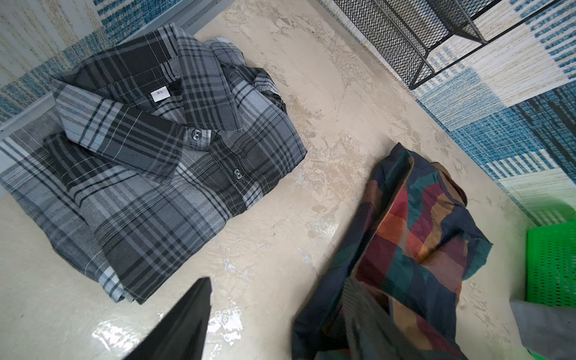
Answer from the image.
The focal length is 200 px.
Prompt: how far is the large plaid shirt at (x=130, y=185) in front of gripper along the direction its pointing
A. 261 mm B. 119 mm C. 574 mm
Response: B.

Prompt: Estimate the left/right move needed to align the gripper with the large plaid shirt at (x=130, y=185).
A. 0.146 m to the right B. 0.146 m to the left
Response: B.

